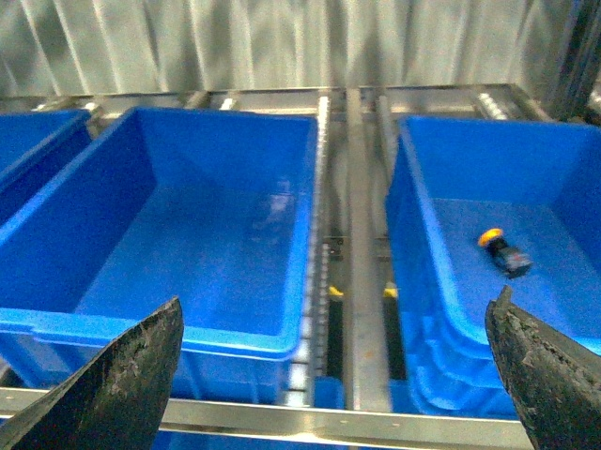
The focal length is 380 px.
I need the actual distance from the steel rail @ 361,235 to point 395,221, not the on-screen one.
The distance from the steel rail @ 361,235 to point 395,221 is 5.9 centimeters.
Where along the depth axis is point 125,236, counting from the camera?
In this image, the depth of point 125,236 is roughly 65.3 centimeters.
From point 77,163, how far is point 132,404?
The vector from point 77,163 to point 132,404 has a length of 55.6 centimeters.
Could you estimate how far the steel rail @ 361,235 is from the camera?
From where the picture was taken, the steel rail @ 361,235 is about 59.6 centimeters away.
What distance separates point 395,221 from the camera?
From the look of it, point 395,221 is 59.0 centimeters from the camera.
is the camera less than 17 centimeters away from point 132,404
yes
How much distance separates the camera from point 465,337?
The camera is separated from point 465,337 by 31.3 centimeters.
